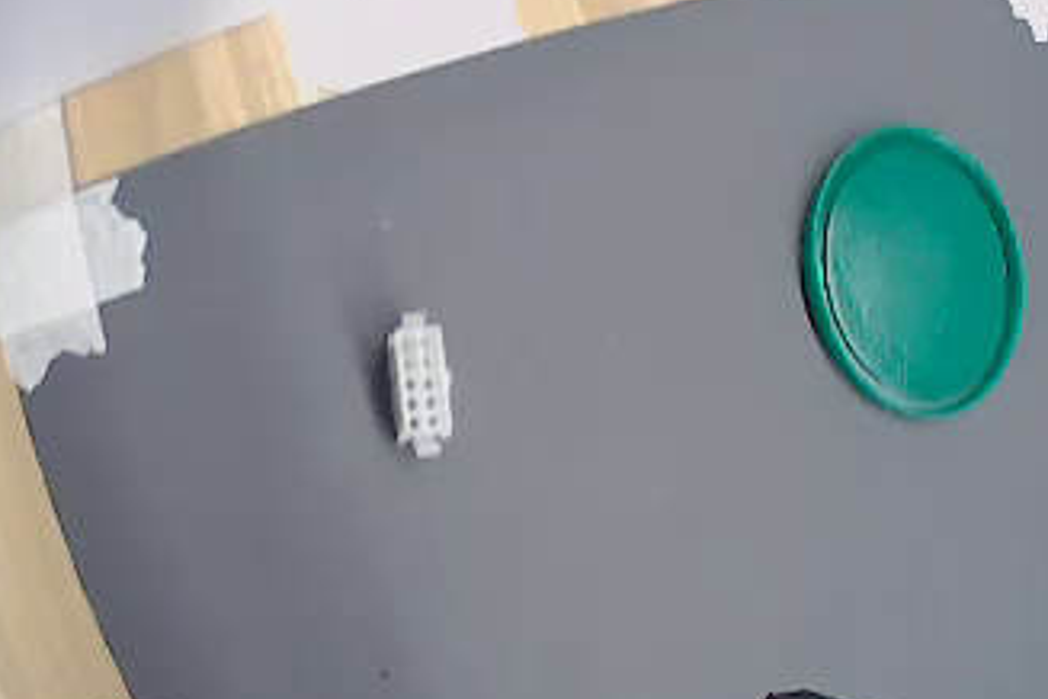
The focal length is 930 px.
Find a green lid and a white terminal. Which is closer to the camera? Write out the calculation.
Green lid: pixel (911, 254), depth: about 23.2 cm
White terminal: pixel (421, 376), depth: about 19.6 cm
Compare the depths: 19.6 < 23.2
Closer to the camera: white terminal
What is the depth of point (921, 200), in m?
0.236
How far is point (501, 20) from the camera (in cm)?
24.0
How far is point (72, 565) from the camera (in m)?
0.195
